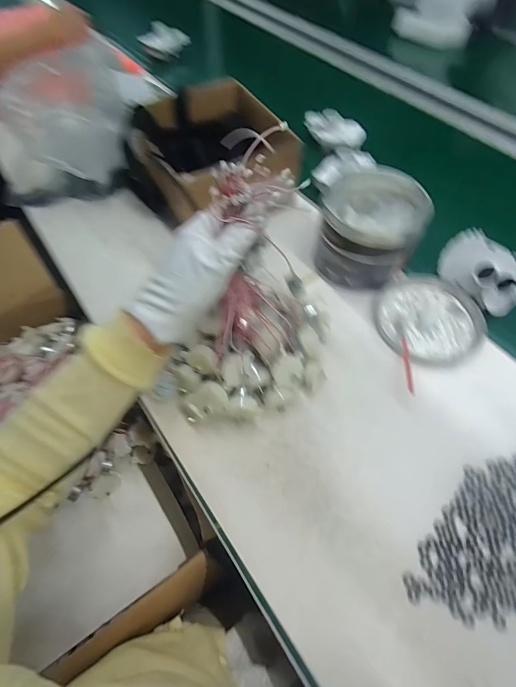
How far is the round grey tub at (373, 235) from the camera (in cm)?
47.1
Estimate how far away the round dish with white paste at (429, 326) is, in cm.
45.6
